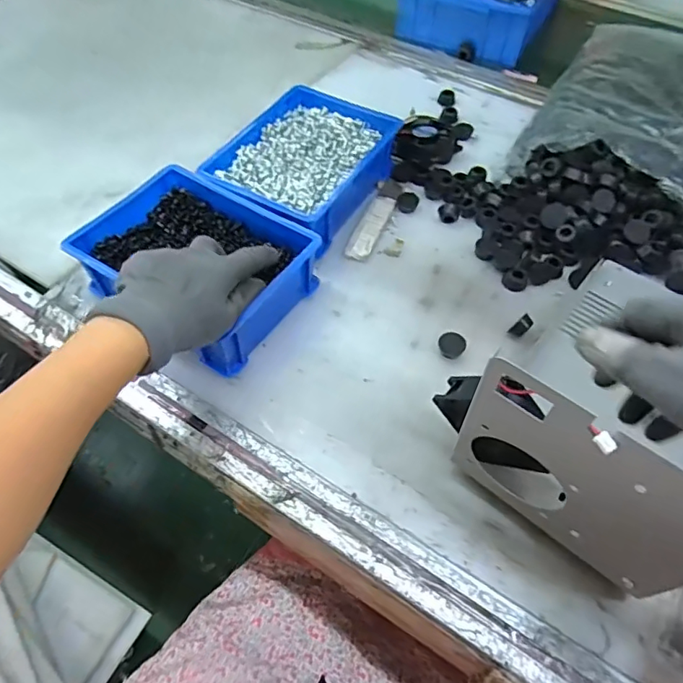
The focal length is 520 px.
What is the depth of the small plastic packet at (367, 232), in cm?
57.5
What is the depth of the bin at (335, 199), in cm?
58.5
